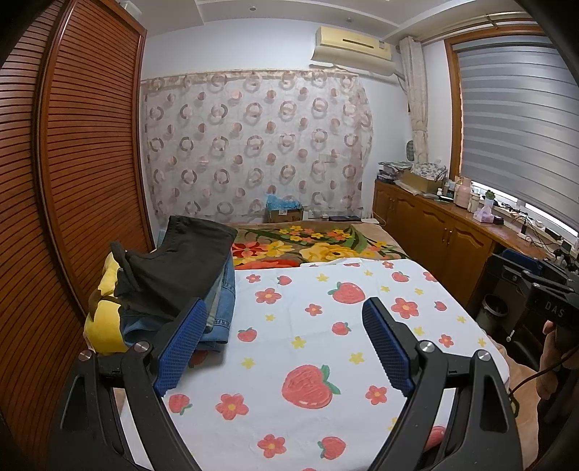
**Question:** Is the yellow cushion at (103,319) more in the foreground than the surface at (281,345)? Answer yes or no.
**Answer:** No.

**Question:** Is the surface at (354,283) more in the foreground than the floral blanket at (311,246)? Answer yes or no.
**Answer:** Yes.

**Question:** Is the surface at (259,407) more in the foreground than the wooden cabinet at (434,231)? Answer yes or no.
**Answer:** Yes.

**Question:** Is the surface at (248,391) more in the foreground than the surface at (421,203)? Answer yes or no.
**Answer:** Yes.

